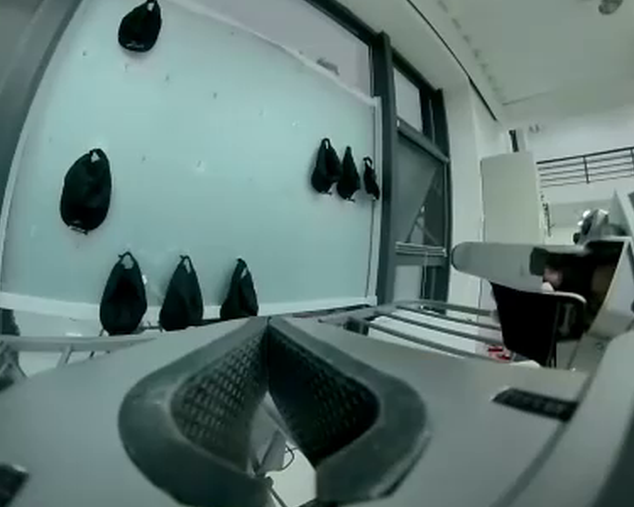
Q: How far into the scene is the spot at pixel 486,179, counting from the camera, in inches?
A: 72.7 inches.
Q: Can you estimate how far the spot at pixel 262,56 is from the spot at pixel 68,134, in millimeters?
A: 866 millimeters.
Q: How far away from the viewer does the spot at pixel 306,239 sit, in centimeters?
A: 115.6 centimeters.
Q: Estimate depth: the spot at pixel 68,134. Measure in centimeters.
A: 48.1 centimeters.
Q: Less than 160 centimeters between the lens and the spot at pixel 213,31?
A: Yes.
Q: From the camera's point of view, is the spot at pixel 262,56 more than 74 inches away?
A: No.
